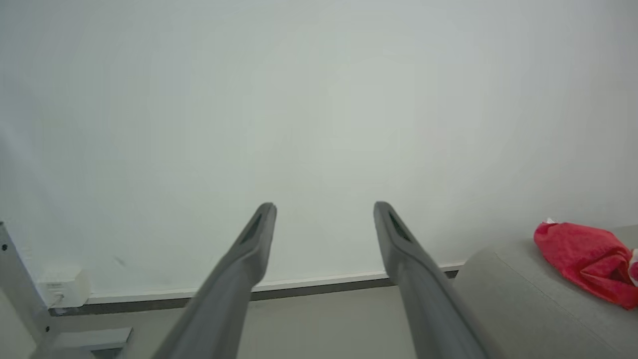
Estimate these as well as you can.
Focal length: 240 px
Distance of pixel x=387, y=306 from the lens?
800 mm
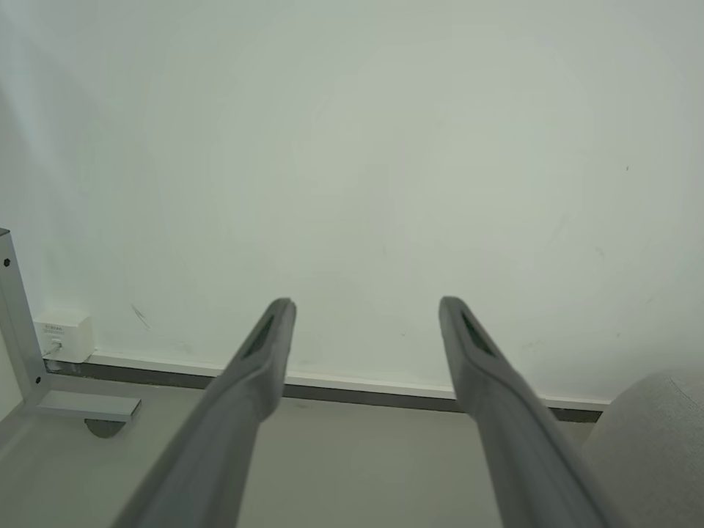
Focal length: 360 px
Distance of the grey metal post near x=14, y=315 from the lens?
542 mm
